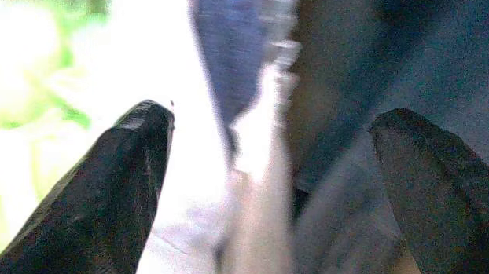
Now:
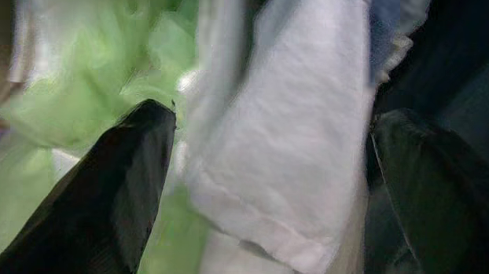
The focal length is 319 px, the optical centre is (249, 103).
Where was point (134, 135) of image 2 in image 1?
on the gripper
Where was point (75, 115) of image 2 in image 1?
out of view
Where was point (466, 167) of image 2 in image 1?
on the gripper
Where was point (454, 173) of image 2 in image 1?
on the gripper
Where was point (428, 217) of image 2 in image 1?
on the gripper
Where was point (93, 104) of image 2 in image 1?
out of view
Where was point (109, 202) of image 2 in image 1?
on the gripper
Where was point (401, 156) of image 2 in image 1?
on the gripper
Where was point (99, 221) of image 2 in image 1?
on the gripper
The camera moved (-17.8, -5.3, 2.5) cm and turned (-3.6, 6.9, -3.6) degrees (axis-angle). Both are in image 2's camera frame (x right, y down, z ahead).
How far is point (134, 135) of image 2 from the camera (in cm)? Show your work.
Match in image 1: it moves with the camera, so can't triangulate
Depth: about 7.5 cm
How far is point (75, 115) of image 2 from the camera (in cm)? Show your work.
Match in image 1: out of view, so can't triangulate
Depth: about 24.7 cm
